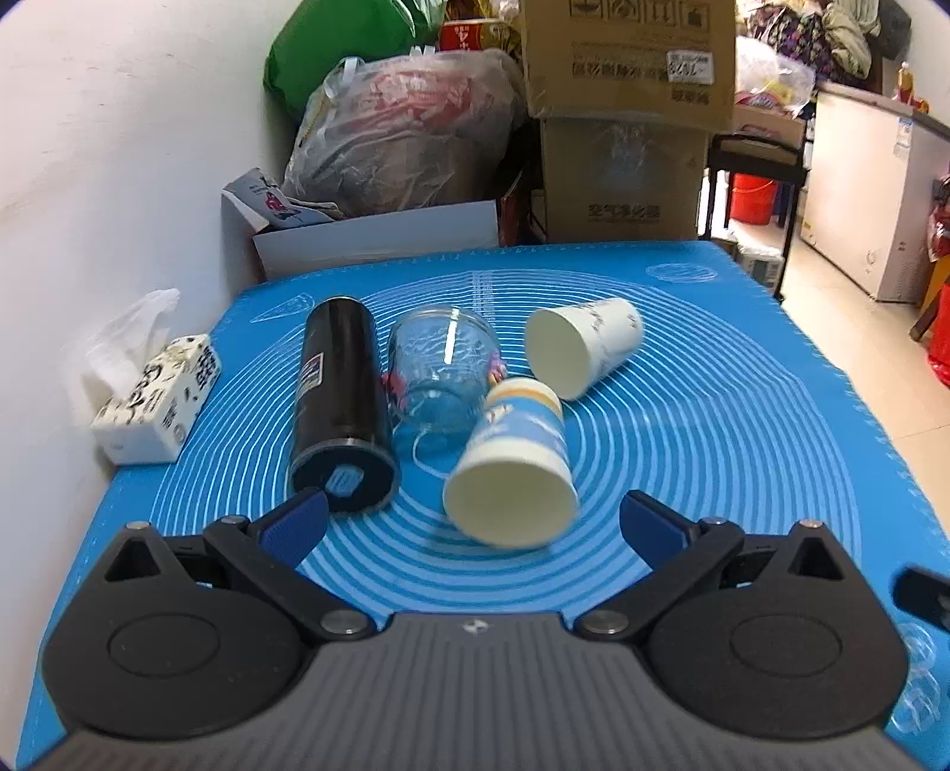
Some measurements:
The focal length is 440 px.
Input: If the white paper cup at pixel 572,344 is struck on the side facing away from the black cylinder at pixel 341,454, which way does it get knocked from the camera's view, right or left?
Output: left
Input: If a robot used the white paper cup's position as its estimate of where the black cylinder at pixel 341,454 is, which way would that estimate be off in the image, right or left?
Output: right
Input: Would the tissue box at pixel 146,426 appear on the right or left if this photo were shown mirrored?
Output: right
